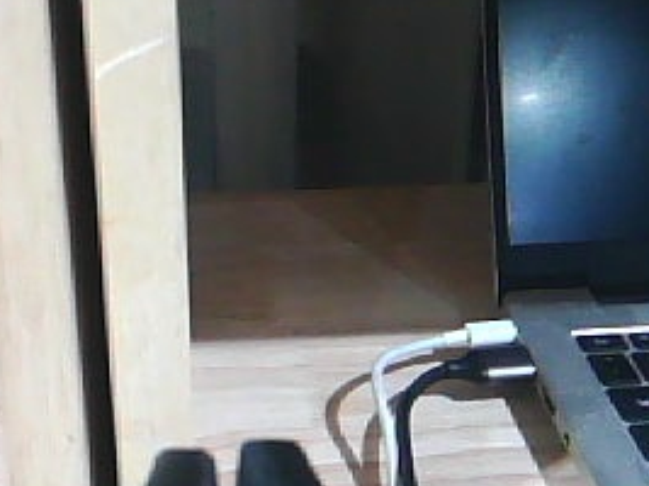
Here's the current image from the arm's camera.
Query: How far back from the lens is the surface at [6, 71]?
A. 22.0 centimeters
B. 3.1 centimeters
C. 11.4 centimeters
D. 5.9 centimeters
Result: A
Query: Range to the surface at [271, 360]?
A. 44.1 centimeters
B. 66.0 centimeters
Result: A
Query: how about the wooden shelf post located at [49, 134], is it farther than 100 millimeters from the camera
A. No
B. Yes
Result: B
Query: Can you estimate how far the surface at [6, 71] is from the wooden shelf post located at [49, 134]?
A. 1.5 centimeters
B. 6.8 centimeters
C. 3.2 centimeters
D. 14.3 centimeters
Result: A
